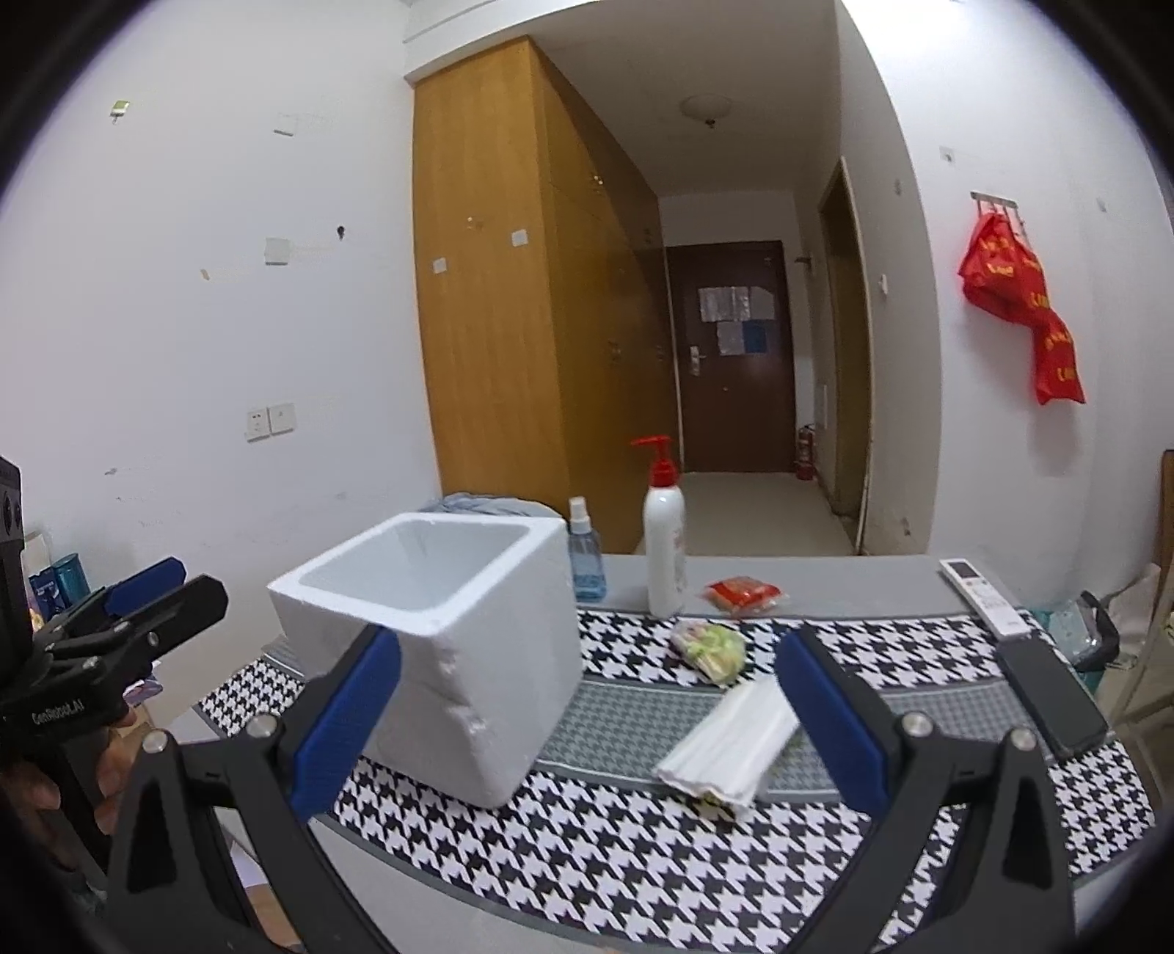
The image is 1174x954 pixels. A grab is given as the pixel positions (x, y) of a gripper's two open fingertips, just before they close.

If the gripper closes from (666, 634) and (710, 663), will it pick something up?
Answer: No

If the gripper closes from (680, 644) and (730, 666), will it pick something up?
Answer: No

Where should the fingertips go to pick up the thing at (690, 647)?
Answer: [[671, 663], [756, 658]]

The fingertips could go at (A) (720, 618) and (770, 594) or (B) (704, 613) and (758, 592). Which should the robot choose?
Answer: A

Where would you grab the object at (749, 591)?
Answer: [[720, 611], [790, 599]]

